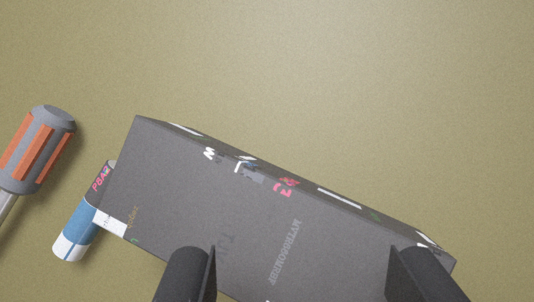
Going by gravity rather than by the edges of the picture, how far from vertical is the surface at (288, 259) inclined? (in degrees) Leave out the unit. 90
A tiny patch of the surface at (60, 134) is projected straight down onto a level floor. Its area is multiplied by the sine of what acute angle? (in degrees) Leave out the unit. 20
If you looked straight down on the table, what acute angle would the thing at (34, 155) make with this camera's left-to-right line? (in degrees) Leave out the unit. 55
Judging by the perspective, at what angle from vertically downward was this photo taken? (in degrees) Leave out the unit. 12
